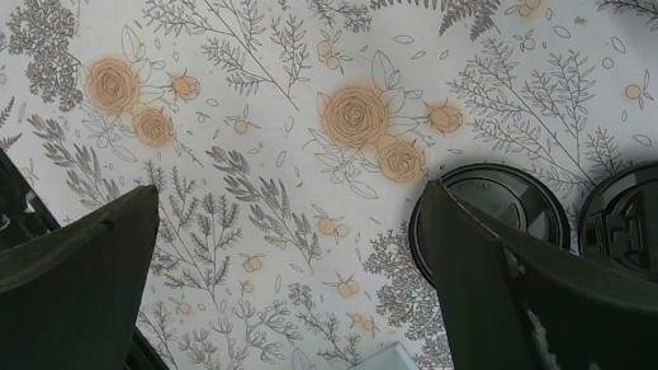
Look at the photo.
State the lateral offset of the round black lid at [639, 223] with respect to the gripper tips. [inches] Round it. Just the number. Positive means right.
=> 8
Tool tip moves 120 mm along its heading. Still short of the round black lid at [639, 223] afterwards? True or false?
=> False
